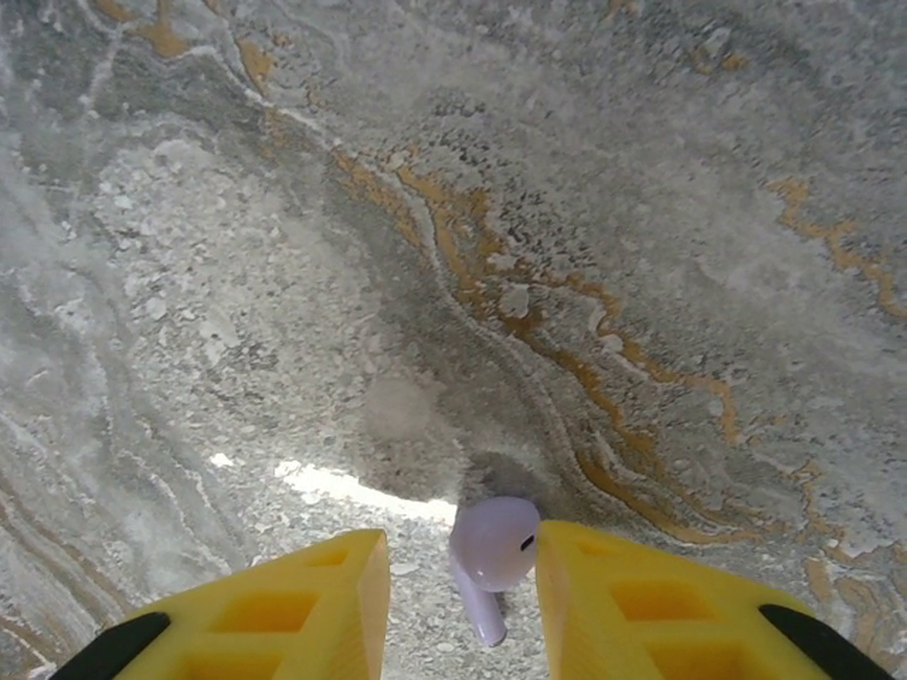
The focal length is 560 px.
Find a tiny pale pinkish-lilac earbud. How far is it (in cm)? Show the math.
Position in the image: (492, 537)
Opposite edges: (450, 564), (526, 574)
Size in pixels = √((526 − 450)² + (574 − 564)²) = 77 px
Physical size ≈ 1.4 cm
Depth = focal length × physical size / size in pixels = 560 × 1.4 / 77 = 10.2 cm
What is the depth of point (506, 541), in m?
0.10
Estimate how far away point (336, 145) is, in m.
0.09
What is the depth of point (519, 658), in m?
0.11
